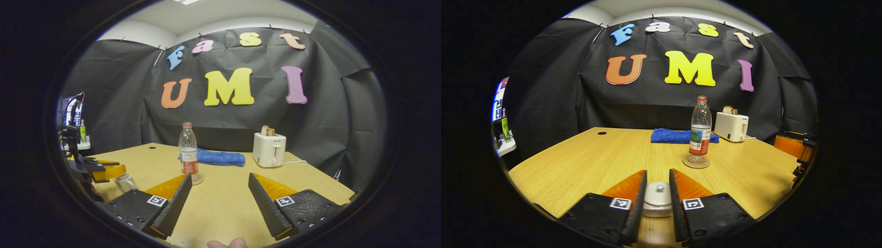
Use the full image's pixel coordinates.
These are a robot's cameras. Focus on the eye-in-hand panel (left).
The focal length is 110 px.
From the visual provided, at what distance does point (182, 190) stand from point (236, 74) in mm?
858

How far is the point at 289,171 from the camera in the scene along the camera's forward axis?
40.6 cm

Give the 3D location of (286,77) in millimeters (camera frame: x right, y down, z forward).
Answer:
(464, -444, 588)

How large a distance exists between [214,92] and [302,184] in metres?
0.822

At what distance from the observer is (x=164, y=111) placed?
3.063 ft

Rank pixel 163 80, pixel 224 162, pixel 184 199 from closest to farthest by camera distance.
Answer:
pixel 184 199 < pixel 224 162 < pixel 163 80

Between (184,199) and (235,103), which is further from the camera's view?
(235,103)

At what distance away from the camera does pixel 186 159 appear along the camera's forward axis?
0.332 m

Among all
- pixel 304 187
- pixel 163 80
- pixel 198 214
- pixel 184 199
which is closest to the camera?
pixel 184 199

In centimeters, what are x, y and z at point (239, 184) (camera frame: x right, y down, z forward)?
(7.1, 19.5, 35.1)

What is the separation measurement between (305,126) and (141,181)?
0.931m

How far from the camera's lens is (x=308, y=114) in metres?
0.566

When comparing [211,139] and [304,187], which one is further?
[211,139]

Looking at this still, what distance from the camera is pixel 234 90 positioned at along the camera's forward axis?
2.422 ft

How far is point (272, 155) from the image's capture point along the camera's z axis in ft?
1.511

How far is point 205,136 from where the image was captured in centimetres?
83.1

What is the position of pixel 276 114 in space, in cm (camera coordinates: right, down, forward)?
(37.1, -15.1, 65.6)

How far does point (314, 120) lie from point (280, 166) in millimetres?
448

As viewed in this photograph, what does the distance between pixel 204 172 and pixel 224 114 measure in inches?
19.07

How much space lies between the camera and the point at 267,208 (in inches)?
2.70

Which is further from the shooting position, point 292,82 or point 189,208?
point 292,82

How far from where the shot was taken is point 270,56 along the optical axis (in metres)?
0.603

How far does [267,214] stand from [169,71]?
4.407 ft
